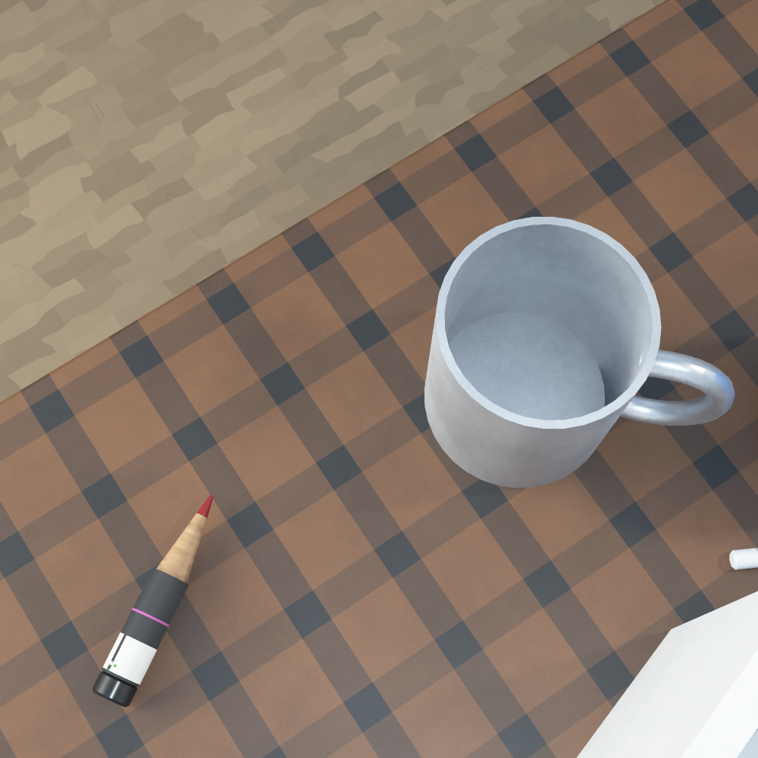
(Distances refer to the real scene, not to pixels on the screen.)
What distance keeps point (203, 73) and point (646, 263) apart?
1015mm

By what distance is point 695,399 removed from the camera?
0.482 metres

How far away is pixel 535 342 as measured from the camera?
0.527 m

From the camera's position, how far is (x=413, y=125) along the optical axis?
1438 millimetres

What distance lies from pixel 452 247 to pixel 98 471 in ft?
0.582

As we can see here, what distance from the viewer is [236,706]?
1.596 feet

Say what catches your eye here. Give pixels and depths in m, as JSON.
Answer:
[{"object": "marker", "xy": [151, 616], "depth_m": 0.481}]

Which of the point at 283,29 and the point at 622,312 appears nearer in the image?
the point at 622,312

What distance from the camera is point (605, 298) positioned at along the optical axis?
1.564 feet

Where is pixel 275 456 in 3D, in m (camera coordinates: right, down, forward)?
(-0.043, 0.032, 0.516)

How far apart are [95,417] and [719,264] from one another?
0.899 feet

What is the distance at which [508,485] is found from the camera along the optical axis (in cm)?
51.0

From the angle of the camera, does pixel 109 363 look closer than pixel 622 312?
No

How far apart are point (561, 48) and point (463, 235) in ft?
3.266

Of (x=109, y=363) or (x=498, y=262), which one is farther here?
(x=109, y=363)

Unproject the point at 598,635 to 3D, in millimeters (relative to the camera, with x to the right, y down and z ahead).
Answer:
(87, 101, 495)

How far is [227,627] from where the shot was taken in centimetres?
49.5

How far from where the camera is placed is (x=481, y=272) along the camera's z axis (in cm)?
47.1
